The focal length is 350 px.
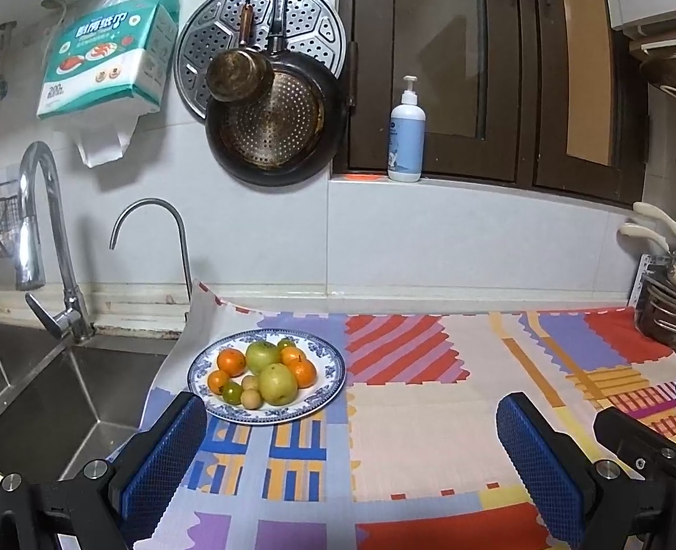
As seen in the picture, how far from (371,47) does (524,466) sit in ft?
2.18

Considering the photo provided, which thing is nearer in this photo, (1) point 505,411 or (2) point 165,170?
(1) point 505,411

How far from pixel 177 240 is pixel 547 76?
0.80 m

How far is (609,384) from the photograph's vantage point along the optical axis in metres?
0.42

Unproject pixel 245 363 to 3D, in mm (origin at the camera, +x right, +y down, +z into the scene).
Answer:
(-127, 120, 462)

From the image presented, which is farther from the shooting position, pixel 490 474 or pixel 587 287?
pixel 587 287

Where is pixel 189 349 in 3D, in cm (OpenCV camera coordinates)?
(-23.1, 11.2, 50.5)

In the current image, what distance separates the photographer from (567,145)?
1.964 ft

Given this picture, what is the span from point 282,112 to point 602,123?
2.257 feet

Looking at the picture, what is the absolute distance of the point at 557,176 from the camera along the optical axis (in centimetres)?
62.1

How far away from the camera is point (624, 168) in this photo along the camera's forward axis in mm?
604

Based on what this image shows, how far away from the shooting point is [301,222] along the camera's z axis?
23.36 inches

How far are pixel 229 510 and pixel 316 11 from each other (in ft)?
2.23

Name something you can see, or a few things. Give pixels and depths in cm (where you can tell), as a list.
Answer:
- blue-rimmed plate (332, 370): 47.0 cm
- sink (11, 392)

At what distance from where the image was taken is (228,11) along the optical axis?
1.487 feet

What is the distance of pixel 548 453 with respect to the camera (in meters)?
0.07

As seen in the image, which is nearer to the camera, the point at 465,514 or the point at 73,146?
the point at 465,514

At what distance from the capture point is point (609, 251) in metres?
0.61
